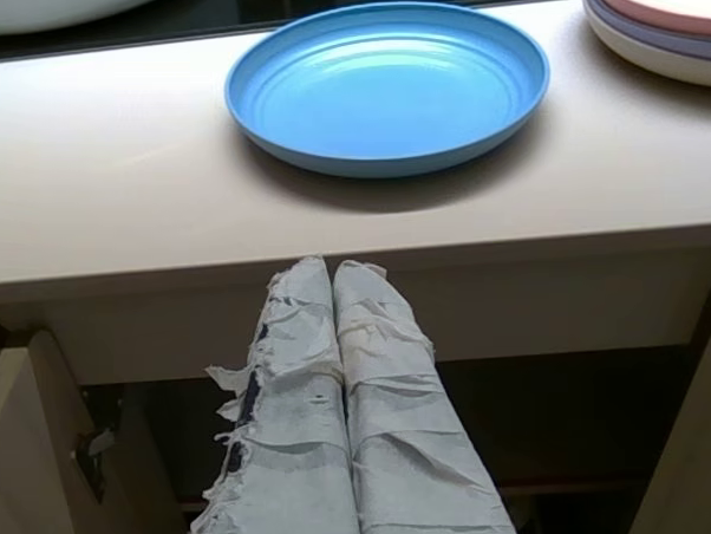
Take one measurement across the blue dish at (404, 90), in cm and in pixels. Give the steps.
Real span ≈ 19.5 cm
Opposite edges: (226, 90), (545, 90)
Apparent span = 545 - 226 = 319 px
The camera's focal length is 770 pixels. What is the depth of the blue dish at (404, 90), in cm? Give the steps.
Distance = focal length · real span / apparent span = 770 · 19.5 / 319 = 47.1 cm
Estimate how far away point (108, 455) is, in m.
0.549
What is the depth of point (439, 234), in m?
0.400
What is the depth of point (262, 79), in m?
0.515
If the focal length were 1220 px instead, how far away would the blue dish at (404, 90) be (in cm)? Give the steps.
Distance = focal length · real span / apparent span = 1220 · 19.5 / 319 = 74.6 cm
